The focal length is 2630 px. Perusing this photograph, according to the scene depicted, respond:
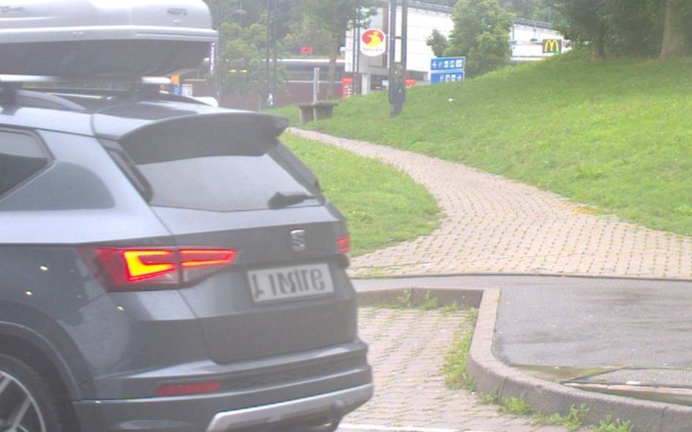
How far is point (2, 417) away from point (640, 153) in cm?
2289

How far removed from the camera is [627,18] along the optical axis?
5019 centimetres

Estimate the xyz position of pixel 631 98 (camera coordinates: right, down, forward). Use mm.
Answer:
(4279, -1743, 39397)

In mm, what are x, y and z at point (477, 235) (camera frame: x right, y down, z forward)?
(1222, 176, 24513)

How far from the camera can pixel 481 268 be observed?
2165 cm

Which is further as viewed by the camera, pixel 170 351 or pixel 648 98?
pixel 648 98

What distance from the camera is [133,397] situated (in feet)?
29.6

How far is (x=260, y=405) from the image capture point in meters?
8.99

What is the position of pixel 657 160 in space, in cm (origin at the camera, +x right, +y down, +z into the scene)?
(362, -64, 3064)

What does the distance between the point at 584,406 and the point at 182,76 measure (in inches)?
147

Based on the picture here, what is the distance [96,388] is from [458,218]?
659 inches

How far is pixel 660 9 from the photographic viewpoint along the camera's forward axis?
49.7 meters

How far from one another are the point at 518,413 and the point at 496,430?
24 centimetres

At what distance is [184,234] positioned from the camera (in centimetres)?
910

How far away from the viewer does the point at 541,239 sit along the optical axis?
78.1 ft

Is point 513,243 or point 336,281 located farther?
point 513,243

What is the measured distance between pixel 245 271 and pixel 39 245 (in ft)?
2.47

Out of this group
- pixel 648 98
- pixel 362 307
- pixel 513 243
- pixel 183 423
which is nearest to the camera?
pixel 183 423

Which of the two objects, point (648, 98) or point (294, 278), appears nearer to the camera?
point (294, 278)

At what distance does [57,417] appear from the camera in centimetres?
921

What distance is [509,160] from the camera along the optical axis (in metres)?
35.1

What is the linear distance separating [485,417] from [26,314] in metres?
4.50

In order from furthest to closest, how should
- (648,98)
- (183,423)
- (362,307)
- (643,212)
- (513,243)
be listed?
1. (648,98)
2. (643,212)
3. (513,243)
4. (362,307)
5. (183,423)
